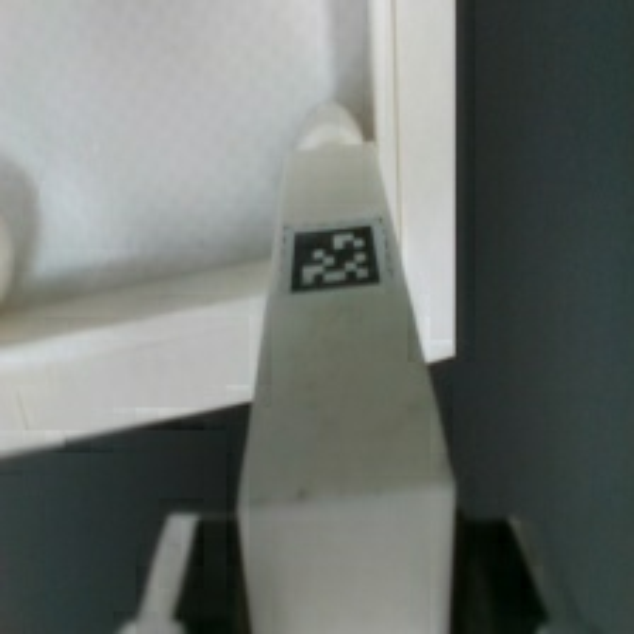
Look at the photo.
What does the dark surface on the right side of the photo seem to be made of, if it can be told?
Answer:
Can't tell for sure
Tell me if the point at [38, 69] is beyond 10 centimeters from the camera.
Answer:
Yes.
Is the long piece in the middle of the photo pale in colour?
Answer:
Yes, it is
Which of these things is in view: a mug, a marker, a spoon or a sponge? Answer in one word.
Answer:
Marker
I want to know how far the tagged leg at [341, 369] is from the camera.
Answer:
7.5 centimeters.
